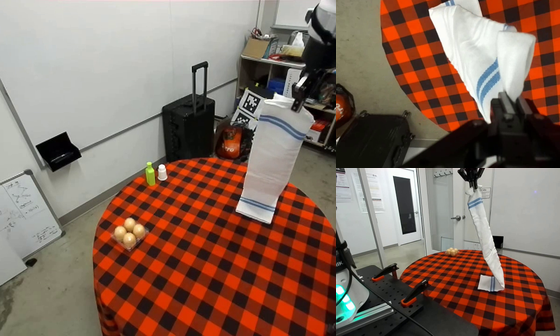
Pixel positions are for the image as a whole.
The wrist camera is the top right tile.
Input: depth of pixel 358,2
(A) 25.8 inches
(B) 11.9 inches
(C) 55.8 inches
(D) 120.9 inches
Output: C
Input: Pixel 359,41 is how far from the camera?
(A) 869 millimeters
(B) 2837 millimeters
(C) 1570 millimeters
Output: C
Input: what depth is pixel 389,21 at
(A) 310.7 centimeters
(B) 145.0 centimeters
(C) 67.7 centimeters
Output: C
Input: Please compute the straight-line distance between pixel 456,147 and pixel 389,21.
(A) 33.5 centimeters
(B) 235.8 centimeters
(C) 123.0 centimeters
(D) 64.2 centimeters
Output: D
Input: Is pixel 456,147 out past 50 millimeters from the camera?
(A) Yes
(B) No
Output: A
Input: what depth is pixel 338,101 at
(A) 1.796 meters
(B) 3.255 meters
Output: A
